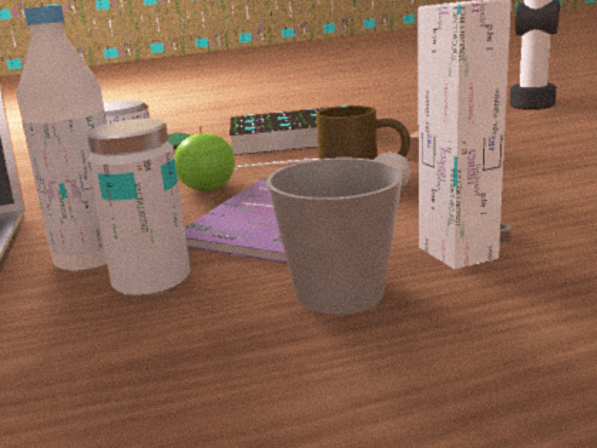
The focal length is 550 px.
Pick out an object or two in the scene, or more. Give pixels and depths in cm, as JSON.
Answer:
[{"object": "jar", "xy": [138, 206], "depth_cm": 38.5}, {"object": "box", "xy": [462, 129], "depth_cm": 39.4}, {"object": "cup", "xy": [336, 230], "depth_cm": 34.9}, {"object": "bottle", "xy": [60, 139], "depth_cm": 42.4}]

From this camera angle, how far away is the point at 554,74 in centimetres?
123.0

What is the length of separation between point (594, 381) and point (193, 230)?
12.97 inches

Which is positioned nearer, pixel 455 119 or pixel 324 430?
pixel 324 430

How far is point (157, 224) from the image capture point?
0.40m

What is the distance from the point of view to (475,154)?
0.41 meters

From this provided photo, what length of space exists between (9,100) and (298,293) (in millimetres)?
1577

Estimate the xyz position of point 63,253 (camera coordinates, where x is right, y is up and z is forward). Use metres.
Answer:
(-0.205, -0.026, 0.464)

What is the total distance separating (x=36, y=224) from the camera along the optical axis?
57.9cm

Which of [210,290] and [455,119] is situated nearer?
[455,119]

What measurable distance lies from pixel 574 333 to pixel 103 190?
318 mm

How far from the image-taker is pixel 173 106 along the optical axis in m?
1.25

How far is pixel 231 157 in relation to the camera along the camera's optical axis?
2.070 ft

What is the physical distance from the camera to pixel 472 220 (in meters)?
0.42

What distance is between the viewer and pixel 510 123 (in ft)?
2.80

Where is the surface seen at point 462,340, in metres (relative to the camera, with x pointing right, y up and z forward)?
(0.098, -0.070, 0.351)

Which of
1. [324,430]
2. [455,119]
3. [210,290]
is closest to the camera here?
[324,430]

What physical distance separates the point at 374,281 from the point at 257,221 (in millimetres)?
172
